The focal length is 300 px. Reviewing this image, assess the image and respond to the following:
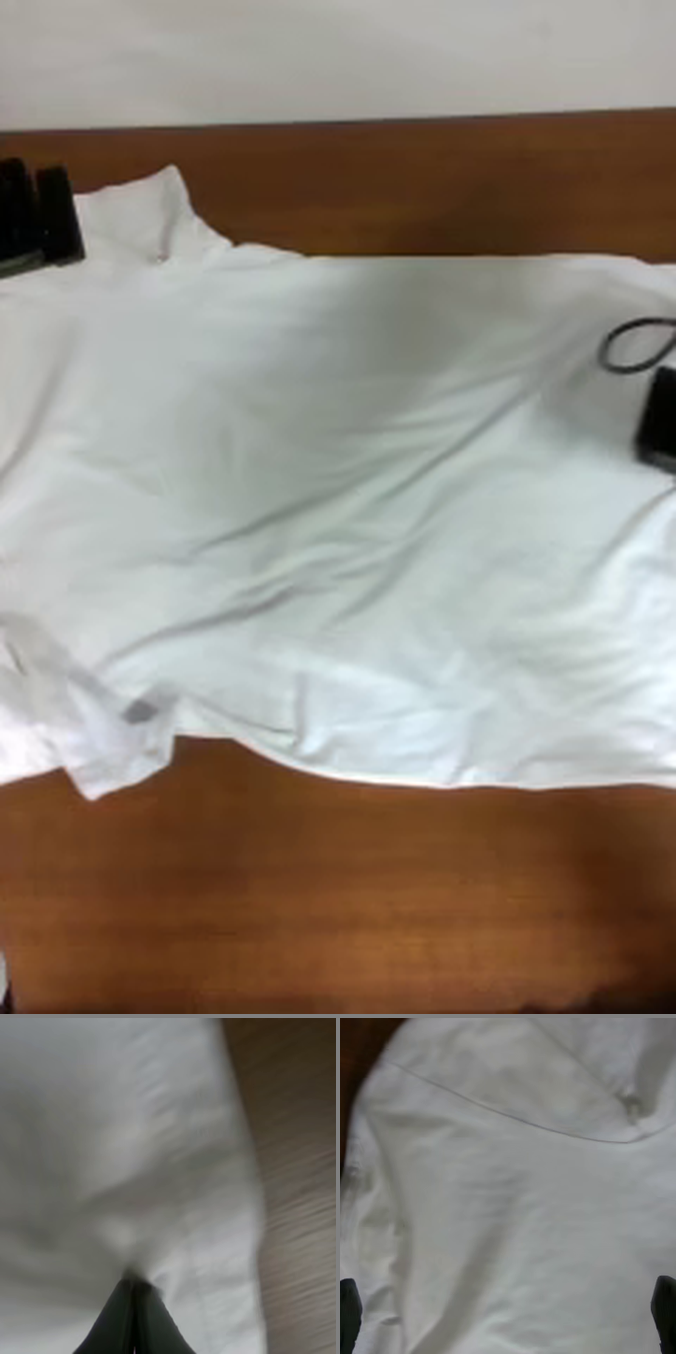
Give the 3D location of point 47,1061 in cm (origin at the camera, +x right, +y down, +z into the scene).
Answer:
(-3.2, -3.3, 7.6)

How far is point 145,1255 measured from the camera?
95mm

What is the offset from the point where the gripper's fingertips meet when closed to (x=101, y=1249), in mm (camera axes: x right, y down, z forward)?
(-10, -14, 0)

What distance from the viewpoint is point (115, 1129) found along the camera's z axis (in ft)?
0.275

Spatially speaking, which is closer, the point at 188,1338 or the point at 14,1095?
the point at 14,1095

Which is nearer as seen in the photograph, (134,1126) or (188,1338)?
(134,1126)

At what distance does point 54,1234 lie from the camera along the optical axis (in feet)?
0.305

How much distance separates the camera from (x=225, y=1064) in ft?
0.250

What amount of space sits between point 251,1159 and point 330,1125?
0.022 metres

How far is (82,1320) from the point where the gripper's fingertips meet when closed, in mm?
21

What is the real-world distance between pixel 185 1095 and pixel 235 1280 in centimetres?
5.9

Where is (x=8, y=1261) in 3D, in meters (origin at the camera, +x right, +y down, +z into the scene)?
(-0.053, 0.025, 0.094)

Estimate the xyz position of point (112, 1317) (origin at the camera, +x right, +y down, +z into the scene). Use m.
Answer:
(-0.013, 0.030, 0.067)

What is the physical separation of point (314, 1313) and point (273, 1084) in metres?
0.074

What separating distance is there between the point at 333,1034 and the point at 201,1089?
33 millimetres

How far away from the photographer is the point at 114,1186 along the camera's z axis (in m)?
0.090

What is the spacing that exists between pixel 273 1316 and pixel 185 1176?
5.6 centimetres

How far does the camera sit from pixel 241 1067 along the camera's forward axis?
0.252ft

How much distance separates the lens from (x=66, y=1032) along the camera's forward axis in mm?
72

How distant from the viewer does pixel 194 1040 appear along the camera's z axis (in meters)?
0.074

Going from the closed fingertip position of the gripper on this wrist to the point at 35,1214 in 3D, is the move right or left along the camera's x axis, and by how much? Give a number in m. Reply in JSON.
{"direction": "left", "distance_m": 0.031}

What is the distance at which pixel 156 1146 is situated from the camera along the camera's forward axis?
0.085 meters

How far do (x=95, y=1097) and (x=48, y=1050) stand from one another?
17 mm
